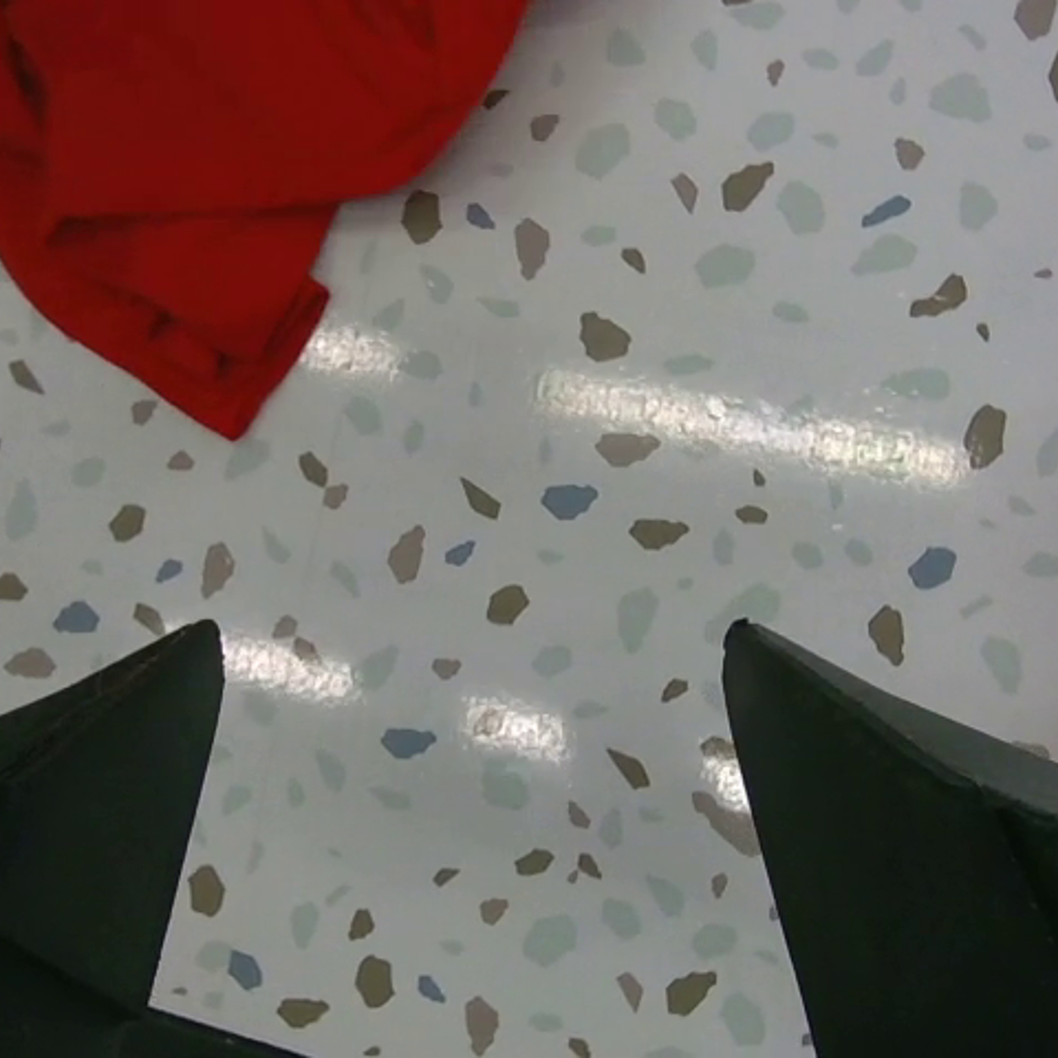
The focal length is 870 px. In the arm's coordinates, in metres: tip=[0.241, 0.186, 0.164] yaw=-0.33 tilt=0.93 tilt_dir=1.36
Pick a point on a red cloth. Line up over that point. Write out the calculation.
Red cloth: pixel (159, 153)
Spot straight below the gripper: (545, 613)
Offset right in the picture ≈ -0.123 m
Offset up in the picture ≈ 0.153 m
Picture right, in the arm's axes = (cos(yaw), sin(yaw)) = (cos(-0.33), sin(-0.33)) = (0.946, -0.324)
Picture up, in the arm's axes = (-sin(yaw), cos(yaw)) = (0.324, 0.946)
Move = offset right * picture right + offset up * picture up = -0.123 * (0.946, -0.324) + 0.153 * (0.324, 0.946) = (-0.067, 0.185) m
New position = tip + move = (0.241, 0.186) + (-0.067, 0.185) = (0.174, 0.371) m
Length of the move = sqrt((-0.067)^2 + 0.185^2) = 0.197 m
Lined up before the move (within 0.02 m)? 0.197 >= 0.02, so no
